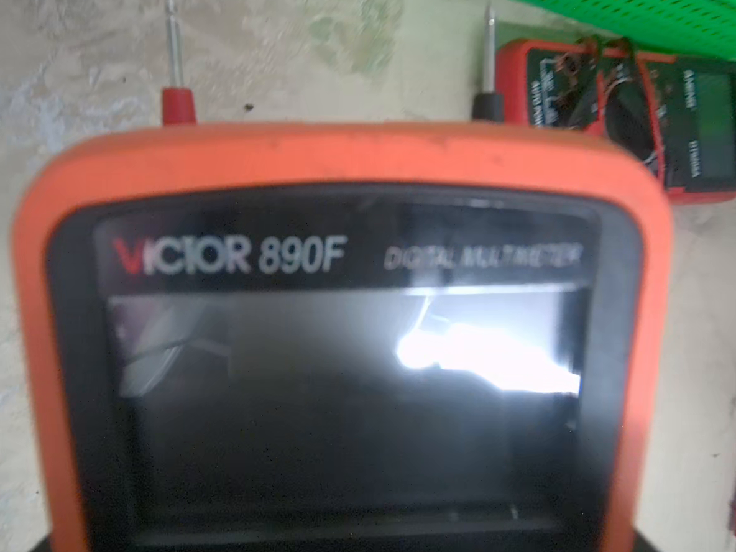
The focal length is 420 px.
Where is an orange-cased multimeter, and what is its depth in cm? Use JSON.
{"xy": [321, 455], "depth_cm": 6.0}
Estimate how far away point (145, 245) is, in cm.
5.3
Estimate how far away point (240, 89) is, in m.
0.214
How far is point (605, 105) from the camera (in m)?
0.230
